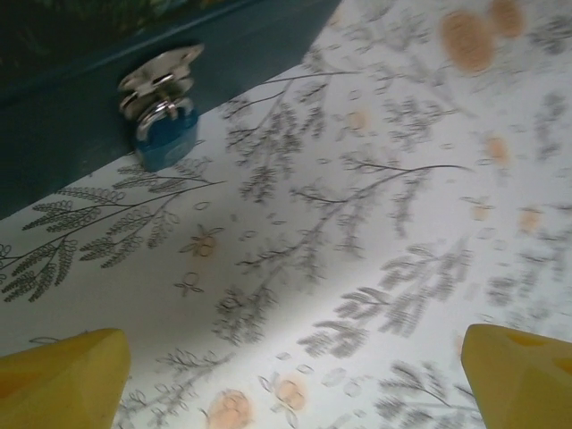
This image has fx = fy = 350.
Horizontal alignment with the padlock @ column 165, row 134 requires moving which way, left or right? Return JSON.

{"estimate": "left"}

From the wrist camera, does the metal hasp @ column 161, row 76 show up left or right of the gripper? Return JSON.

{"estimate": "left"}

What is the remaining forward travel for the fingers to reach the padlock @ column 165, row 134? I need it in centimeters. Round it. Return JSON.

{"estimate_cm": 5}

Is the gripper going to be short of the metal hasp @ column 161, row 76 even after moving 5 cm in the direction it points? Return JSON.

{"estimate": false}

